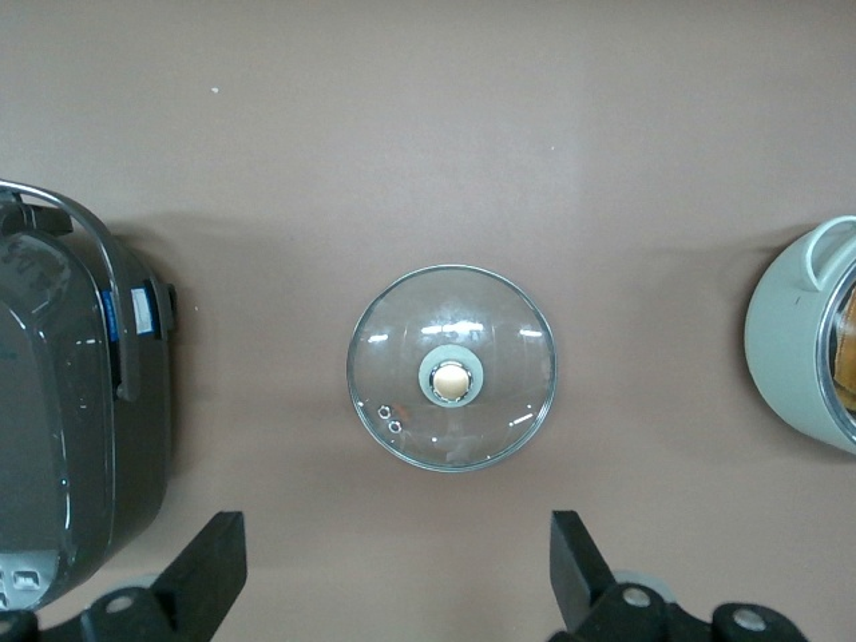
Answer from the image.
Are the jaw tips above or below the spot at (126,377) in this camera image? below
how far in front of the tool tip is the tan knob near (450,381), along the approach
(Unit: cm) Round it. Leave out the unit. 37
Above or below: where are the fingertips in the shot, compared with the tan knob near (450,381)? below
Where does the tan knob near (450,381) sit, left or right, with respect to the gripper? right
